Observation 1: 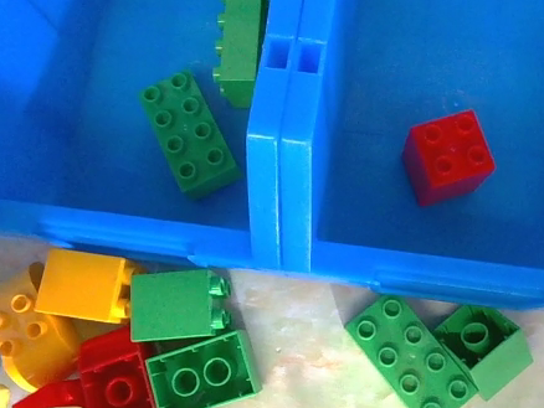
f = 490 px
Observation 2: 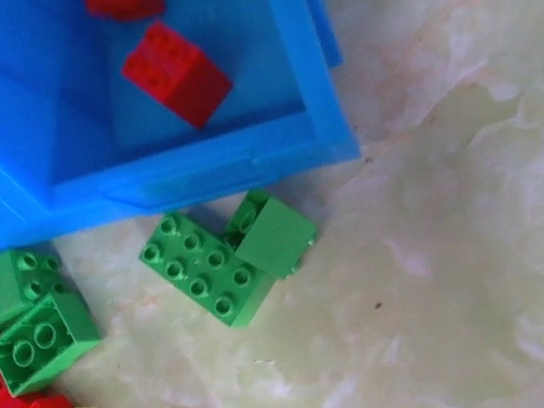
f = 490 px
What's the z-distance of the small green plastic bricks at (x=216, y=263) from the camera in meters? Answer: 0.235 m
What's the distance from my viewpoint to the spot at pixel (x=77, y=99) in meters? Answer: 0.269 m
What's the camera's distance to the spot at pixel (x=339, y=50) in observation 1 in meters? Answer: 0.213 m
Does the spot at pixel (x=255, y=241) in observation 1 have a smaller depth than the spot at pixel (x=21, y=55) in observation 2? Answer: Yes
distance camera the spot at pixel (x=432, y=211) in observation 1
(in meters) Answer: 0.256 m
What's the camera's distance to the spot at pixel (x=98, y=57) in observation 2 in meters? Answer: 0.298 m
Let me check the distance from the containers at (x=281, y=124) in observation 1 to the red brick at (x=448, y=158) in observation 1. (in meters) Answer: 0.099 m
